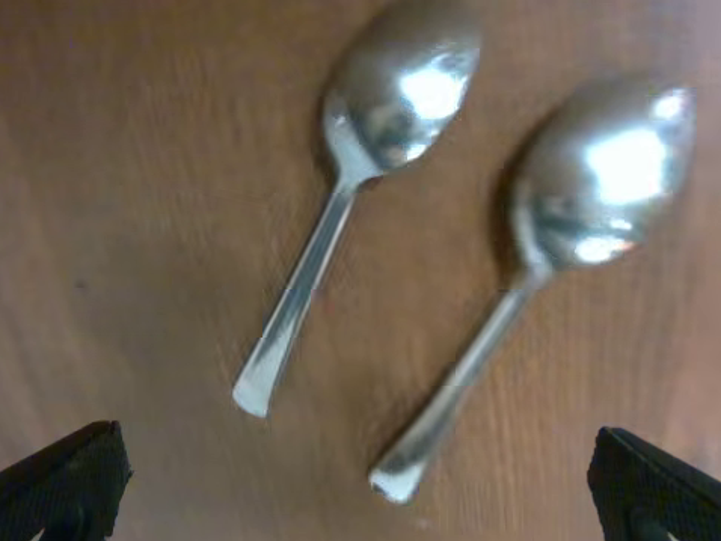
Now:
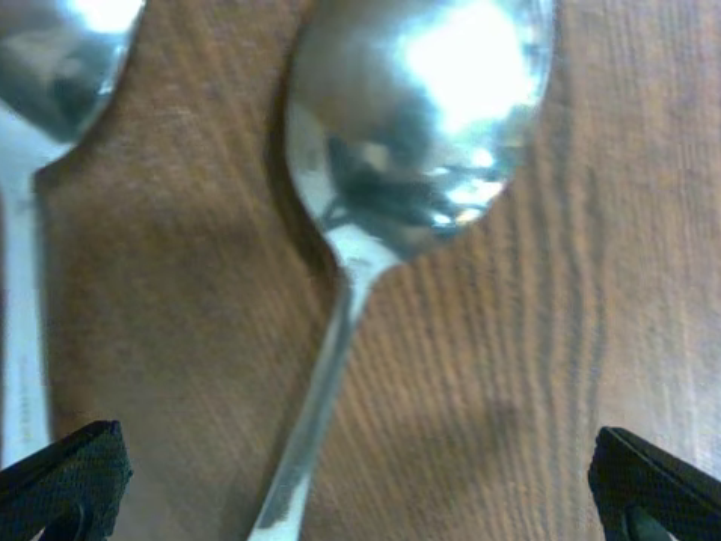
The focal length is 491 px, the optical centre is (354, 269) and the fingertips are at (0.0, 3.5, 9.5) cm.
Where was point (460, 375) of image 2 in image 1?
[577, 358]
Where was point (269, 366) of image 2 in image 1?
[450, 325]
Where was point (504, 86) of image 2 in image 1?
[646, 183]
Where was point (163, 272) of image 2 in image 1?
[404, 252]
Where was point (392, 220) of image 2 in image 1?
[561, 245]
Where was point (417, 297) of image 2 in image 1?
[562, 299]
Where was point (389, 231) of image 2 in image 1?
[558, 251]
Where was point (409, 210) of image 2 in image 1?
[572, 241]
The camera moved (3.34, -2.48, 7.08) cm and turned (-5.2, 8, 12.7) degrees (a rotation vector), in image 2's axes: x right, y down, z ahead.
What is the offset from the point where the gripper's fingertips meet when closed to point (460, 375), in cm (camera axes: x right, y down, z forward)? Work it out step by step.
Same point in image 1: (577, 358)
Lens distortion: small
Corrected for the turn = (577, 358) rotated by (5.2, -8, -12.7) degrees = (506, 269)
Parallax in y = 269 - 375 = -106 px
Pixels from centre = 269 - 269 = 0 px
Depth = (focal length * move down - pixels from centre * move ahead) / parallax = (491 * (-2.48) - 0 * 7.08) / (-106) = (-1217.68 - 0) / (-106) = -1217.68 / (-106) = 11.5 cm
Right of the camera = (x - centre x) * depth / focal length = (460 - 354) * 11.5 / 491 = 2.5 cm
Down from the camera = (y - centre y) * depth / focal length = (375 - 269) * 11.5 / 491 = 2.5 cm
Offset = (right, down, depth) - fingertips = (2.5, 2.5, 11.5) - (0.0, 3.5, 9.5) = (2.5, -1.0, 2.0) cm
Between the fingers? no
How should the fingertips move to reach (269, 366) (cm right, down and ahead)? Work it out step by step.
Same point in image 1: (450, 325)
Lens distortion: small
Corrected for the turn = (450, 325) rotated by (5.2, -8, -12.7) degrees = (385, 265)
Parallax in x = 385 - 269 = 116 px
Pixels from centre = 385 - 354 = 31 px
Depth = (focal length * move right - pixels from centre * move ahead) / parallax = (491 * 3.34 - 31 * 7.08) / 116 = (1639.94 - 219.48) / 116 = 1420.46 / 116 = 12.2 cm
Right of the camera = (x - centre x) * depth / focal length = (269 - 354) * 12.2 / 491 = -2.1 cm
Down from the camera = (y - centre y) * depth / focal length = (366 - 269) * 12.2 / 491 = 2.4 cm
Offset = (right, down, depth) - fingertips = (-2.1, 2.4, 12.2) - (0.0, 3.5, 9.5) = (-2.1, -1.1, 2.7) cm
Between the fingers? no
